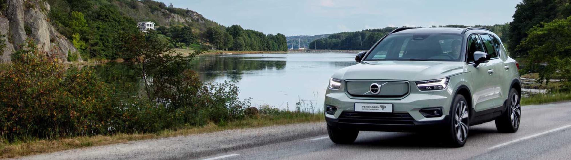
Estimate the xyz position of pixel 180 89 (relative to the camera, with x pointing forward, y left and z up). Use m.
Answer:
(19.00, 3.40, -0.30)

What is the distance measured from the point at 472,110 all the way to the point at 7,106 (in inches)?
353

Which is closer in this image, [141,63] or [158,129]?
[158,129]

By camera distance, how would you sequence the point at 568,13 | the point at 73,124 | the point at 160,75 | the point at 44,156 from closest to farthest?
the point at 44,156 → the point at 73,124 → the point at 160,75 → the point at 568,13

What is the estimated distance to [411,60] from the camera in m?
8.86

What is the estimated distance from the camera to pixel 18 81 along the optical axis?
39.0 feet

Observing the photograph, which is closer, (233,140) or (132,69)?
(233,140)

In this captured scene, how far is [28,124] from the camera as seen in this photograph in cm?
1191

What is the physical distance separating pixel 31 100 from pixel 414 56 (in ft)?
25.1

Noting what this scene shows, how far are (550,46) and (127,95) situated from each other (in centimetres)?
2724

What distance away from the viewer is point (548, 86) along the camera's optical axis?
134 ft

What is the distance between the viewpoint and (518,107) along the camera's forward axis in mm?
10602

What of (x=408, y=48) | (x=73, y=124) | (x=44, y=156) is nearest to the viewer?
(x=44, y=156)

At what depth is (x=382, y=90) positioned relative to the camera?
25.6 ft

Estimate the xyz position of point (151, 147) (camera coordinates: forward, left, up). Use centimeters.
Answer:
(864, 197, -99)

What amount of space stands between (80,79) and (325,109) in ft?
23.6

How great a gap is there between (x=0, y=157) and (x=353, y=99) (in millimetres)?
4692

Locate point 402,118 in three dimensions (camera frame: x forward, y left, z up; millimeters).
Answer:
(7695, -1537, -506)

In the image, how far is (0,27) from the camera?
68.2m

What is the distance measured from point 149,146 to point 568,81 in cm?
2736

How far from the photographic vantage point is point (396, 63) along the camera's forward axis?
28.3 ft

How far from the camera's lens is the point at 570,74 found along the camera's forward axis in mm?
30359

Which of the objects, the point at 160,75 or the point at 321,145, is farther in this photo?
the point at 160,75
